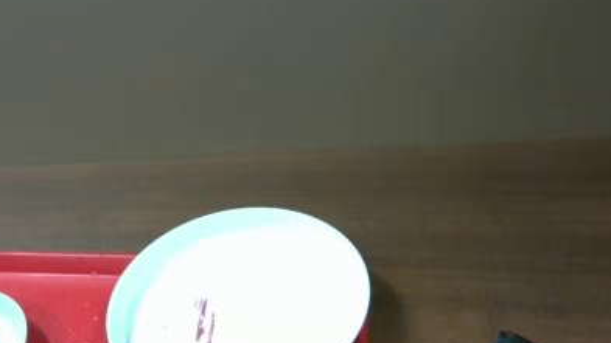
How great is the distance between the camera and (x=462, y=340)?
0.34 metres

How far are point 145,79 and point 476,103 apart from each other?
0.39 m

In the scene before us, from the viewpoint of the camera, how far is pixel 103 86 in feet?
2.02

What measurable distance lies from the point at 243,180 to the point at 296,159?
0.251 ft

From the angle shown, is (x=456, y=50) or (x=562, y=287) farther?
(x=456, y=50)

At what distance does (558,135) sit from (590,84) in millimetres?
62

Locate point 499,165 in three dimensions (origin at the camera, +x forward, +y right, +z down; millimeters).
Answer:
(557, 201, -7)

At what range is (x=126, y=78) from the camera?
0.61 m

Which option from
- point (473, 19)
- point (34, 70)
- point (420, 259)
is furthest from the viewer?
point (34, 70)

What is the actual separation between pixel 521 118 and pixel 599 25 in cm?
11.6

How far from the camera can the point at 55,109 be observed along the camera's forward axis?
63.2 cm

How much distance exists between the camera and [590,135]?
1.961 feet

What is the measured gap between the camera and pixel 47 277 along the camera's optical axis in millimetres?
426

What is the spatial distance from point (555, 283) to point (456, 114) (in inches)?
10.23

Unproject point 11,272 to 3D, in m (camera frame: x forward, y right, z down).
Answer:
(0.436, -0.271, 0.094)

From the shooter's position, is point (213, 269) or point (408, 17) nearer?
point (213, 269)

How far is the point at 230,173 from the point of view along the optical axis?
59.4 centimetres

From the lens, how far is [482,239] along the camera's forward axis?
0.44 m

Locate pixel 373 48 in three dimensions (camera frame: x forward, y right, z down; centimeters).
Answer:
(57.3, 7.4, -13.7)

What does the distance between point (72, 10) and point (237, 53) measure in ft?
0.68

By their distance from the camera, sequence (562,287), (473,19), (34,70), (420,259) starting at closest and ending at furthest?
(562,287), (420,259), (473,19), (34,70)

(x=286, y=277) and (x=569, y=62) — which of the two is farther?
(x=569, y=62)

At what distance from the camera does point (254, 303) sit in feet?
1.20
